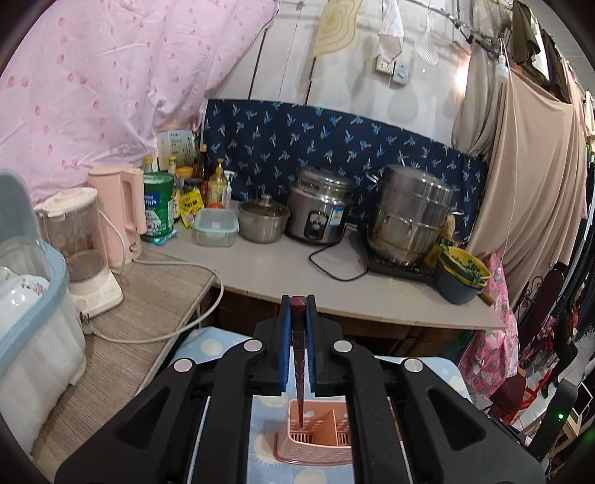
1. For this image, determine the depth of pixel (x=285, y=328). Use cm.
9.5 centimeters from the camera.
2. i need the depth for pixel (x=191, y=188)
Use cm.
The depth is 78.9 centimeters.
3. Say which is more distant from the camera: pixel (x=150, y=232) or pixel (x=222, y=141).
Pixel (x=222, y=141), I'd say.
4. Can you tell how far pixel (x=456, y=111) is from the camera in cm?
87.6 centimeters.
5. How far back from the lens is pixel (x=174, y=232) in cm?
That's 68.0 centimeters.
6. Could you check if pixel (x=288, y=56) is closer to the camera than 48 centimeters?
no
